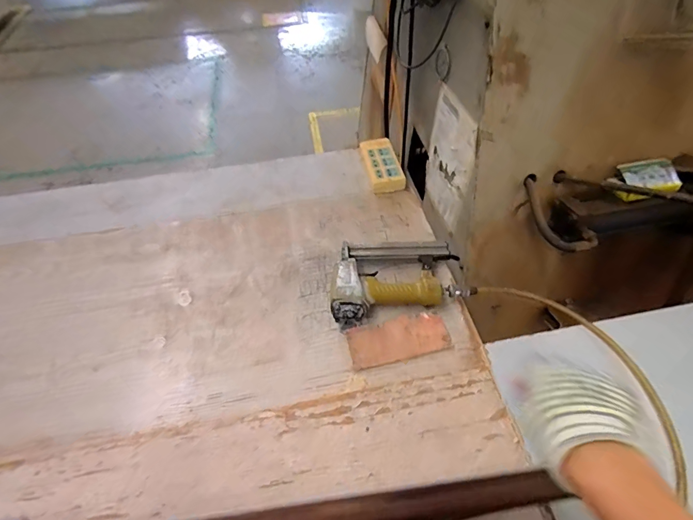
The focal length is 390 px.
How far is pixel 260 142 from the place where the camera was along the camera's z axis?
2.03m

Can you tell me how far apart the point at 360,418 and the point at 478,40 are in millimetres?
709

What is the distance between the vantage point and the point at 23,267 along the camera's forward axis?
2.602 feet

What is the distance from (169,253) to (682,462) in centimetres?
91.5

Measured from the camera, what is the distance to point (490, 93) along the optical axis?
73.8cm

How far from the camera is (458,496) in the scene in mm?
340

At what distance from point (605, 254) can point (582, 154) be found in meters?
0.37

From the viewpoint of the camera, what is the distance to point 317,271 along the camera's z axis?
77.2cm

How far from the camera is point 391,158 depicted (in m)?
0.94

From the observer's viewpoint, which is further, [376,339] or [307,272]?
[307,272]

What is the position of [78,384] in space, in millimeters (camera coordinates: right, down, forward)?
(-443, 207, 640)

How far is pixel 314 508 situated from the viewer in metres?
0.34

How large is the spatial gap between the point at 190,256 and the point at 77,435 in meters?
0.36

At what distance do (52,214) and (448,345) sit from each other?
925mm

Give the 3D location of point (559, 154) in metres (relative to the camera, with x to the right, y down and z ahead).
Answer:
(0.463, -0.228, 0.840)

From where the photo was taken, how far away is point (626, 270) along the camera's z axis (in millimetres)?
1069

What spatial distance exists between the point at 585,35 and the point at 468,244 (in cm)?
45.8

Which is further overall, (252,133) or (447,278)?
(252,133)

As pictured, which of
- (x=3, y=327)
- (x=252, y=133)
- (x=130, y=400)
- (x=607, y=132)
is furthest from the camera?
(x=252, y=133)

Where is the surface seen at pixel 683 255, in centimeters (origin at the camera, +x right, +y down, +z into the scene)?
(90.1, -1.3, 103.6)

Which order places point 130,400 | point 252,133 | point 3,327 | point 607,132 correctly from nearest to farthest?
point 130,400 < point 3,327 < point 607,132 < point 252,133

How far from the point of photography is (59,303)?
2.435 feet

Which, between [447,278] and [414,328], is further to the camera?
[447,278]
